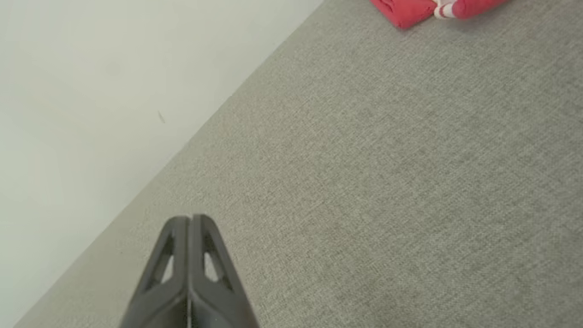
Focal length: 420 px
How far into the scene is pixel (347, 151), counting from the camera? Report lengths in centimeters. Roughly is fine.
Roughly 26 centimeters from the viewpoint.
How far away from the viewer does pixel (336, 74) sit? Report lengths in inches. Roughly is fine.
Pixel (336, 74) sits about 13 inches away.
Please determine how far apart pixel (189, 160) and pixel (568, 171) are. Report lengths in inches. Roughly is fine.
roughly 13 inches
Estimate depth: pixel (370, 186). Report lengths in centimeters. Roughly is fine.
Depth: 23 centimeters.
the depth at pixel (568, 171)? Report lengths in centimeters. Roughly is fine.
Approximately 18 centimeters.
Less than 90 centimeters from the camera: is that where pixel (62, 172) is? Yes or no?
yes
